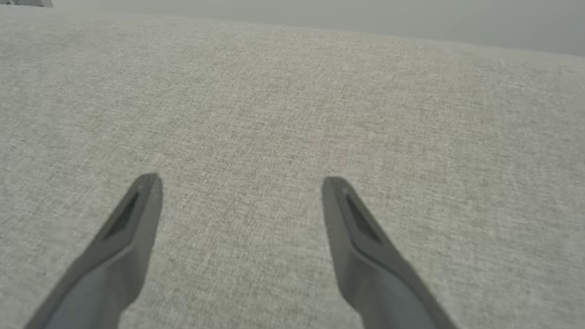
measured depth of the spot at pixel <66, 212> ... 6 inches
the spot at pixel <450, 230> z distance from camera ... 6 inches
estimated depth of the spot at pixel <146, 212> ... 3 inches
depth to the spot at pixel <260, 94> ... 8 inches
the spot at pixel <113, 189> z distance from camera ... 6 inches
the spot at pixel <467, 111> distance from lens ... 8 inches
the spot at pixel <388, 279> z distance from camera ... 3 inches
